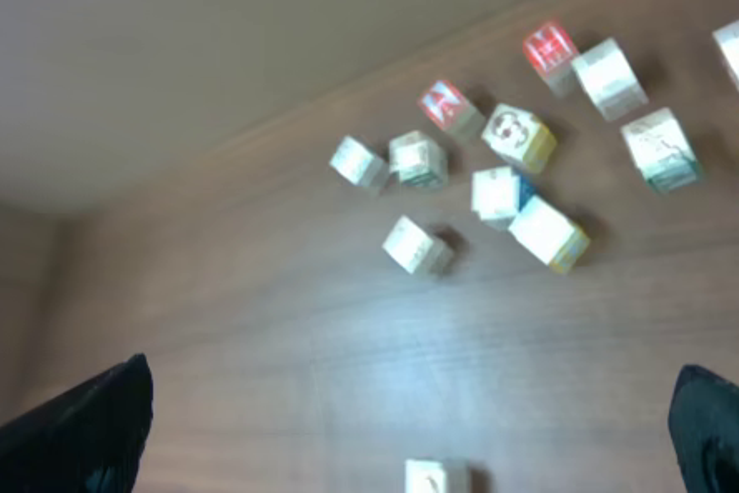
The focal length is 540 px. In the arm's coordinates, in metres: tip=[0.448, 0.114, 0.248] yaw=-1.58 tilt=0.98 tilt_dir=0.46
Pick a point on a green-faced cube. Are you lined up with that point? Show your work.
Green-faced cube: pixel (418, 154)
Where the gripper would land, going straight down: (678, 414)
Gap right in the image ≈ -0.153 m
Gap up in the image ≈ 0.192 m
Image right, in the arm's axes = (cos(yaw), sin(yaw)) = (cos(-1.58), sin(-1.58)) = (-0.009, -1.000)
Image up, in the arm's axes = (-sin(yaw), cos(yaw)) = (1.000, -0.009)
Move = gap right × image right + gap up × image up = -0.153 × (-0.009, -1.000) + 0.192 × (1.000, -0.009) = (0.193, 0.151) m
Goal = tip + move = (0.448, 0.114) + (0.193, 0.151) = (0.641, 0.265) m
Length of the move = √(0.193² + 0.151²) = 0.245 m
Lined up (within 0.02 m)? 0.245 ≥ 0.02, so no
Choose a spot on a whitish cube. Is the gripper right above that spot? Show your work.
Whitish cube: pixel (666, 160)
Where the gripper would land, going straight down: (678, 414)
Gap right in the image ≈ 0.022 m (measured parallel to the ground, though from here the point appears left of the landing spot)
Gap up in the image ≈ 0.136 m
Image right, in the arm's axes = (cos(yaw), sin(yaw)) = (cos(-1.58), sin(-1.58)) = (-0.009, -1.000)
Image up, in the arm's axes = (-sin(yaw), cos(yaw)) = (1.000, -0.009)
Move = gap right × image right + gap up × image up = 0.022 × (-0.009, -1.000) + 0.136 × (1.000, -0.009) = (0.136, -0.023) m
Goal = tip + move = (0.448, 0.114) + (0.136, -0.023) = (0.584, 0.091) m
Length of the move = √(0.136² + (-0.023)²) = 0.138 m
Lined up (within 0.02 m)? 0.138 ≥ 0.02, so no
